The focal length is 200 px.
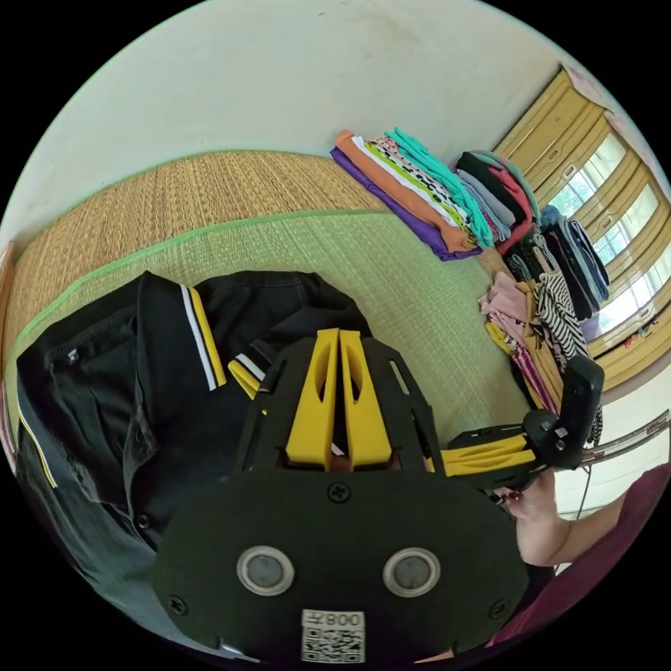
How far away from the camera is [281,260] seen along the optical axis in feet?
0.91

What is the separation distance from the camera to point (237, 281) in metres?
0.21

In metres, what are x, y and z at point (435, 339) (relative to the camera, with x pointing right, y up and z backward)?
(0.174, -0.006, -0.330)

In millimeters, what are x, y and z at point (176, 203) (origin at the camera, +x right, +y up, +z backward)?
(-290, 243, -256)

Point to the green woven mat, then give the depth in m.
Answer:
(394,275), 0.368 m

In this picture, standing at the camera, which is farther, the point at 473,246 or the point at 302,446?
the point at 473,246

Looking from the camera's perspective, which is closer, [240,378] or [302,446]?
[302,446]

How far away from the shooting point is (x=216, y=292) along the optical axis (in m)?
0.20

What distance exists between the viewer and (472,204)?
15.42 inches

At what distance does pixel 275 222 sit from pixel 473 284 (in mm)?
548

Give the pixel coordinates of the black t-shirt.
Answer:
[134, 391]

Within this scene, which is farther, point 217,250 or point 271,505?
point 217,250

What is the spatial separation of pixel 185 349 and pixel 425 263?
48.7 centimetres

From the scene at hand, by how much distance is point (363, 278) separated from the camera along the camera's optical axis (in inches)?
12.92

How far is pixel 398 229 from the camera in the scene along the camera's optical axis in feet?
1.53

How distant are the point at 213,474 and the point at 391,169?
0.74m

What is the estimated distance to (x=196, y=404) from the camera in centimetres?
15.9

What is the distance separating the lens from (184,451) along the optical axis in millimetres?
136

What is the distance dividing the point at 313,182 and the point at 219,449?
1.870 feet
